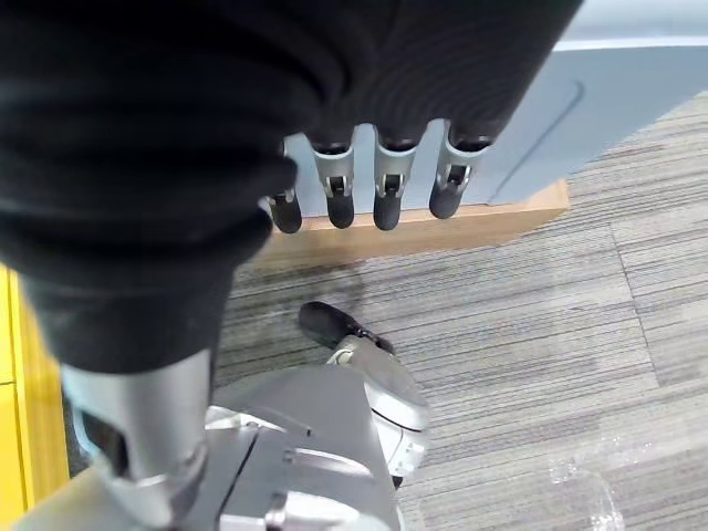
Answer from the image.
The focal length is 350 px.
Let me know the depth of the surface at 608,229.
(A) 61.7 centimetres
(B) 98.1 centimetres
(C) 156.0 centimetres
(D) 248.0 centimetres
A
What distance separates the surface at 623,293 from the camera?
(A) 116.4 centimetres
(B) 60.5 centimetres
B
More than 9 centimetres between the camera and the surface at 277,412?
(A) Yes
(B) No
A
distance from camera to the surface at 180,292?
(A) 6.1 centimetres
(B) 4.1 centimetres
A
